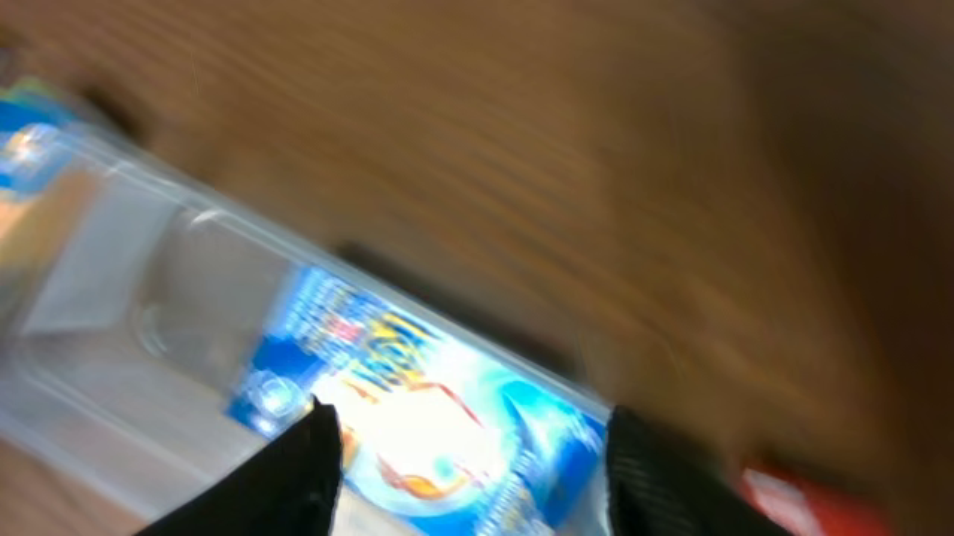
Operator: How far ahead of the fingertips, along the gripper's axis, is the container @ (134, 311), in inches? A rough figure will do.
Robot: 8in
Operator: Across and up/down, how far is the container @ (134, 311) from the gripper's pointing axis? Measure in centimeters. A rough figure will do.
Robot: Left by 22cm and down by 8cm
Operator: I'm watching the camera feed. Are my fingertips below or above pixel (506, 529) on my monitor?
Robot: Above
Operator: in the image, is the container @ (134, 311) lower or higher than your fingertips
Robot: Higher
